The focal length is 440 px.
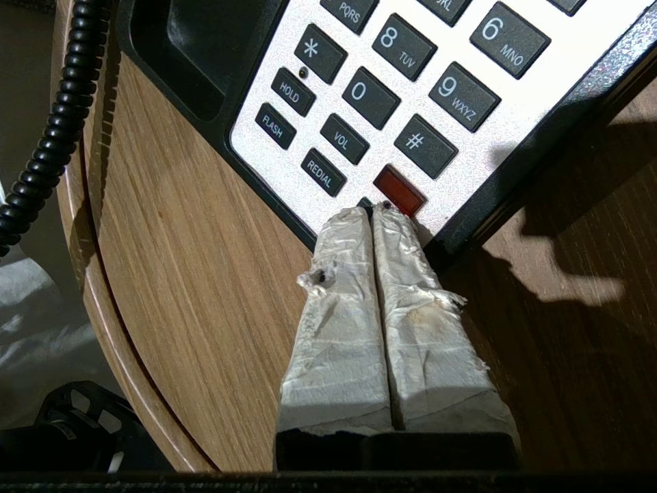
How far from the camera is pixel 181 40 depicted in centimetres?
17.7

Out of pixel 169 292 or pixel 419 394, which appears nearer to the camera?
pixel 419 394

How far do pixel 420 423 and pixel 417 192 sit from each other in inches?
2.63

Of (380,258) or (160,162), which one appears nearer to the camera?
(380,258)

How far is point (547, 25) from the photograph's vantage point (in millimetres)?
93

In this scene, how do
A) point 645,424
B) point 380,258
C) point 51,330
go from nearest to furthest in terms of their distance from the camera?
point 380,258 < point 645,424 < point 51,330

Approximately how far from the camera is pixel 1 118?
38.6cm

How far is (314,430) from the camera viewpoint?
0.067 metres

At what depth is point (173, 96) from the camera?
16.7cm

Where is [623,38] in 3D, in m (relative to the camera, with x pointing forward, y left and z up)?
(0.086, -0.059, 0.041)

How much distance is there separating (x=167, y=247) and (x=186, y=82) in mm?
96

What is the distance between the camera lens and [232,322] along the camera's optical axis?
0.723ft

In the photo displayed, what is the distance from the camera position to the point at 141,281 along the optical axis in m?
0.251

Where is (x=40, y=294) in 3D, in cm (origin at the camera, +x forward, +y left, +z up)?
(43.4, 28.7, -4.8)

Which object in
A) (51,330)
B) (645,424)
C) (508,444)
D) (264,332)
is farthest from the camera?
(51,330)

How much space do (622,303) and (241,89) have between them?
0.452ft

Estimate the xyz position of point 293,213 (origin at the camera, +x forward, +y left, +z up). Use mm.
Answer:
(148, 12, 11)

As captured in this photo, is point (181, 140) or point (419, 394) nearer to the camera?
point (419, 394)

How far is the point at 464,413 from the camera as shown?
69 millimetres

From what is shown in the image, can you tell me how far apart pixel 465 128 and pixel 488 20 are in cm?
2.4

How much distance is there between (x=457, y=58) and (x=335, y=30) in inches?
1.41

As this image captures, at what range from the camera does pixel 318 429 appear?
0.220 ft

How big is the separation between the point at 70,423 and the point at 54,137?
14.05 inches
